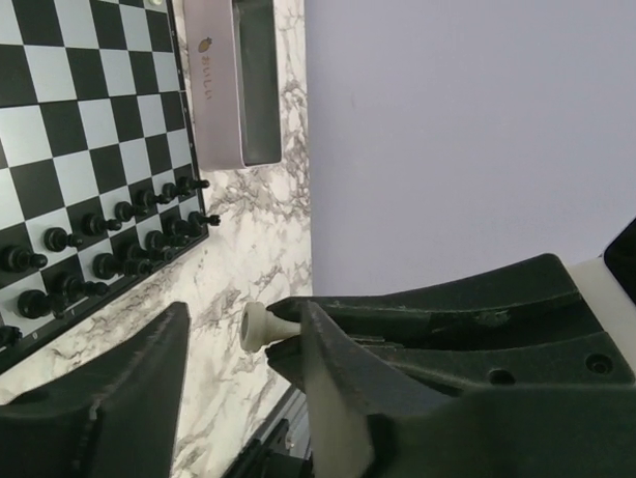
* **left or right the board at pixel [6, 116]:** Left
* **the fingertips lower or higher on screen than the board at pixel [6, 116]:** Lower
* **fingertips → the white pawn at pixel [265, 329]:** 1.2 centimetres
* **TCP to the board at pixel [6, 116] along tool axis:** 14.0 centimetres
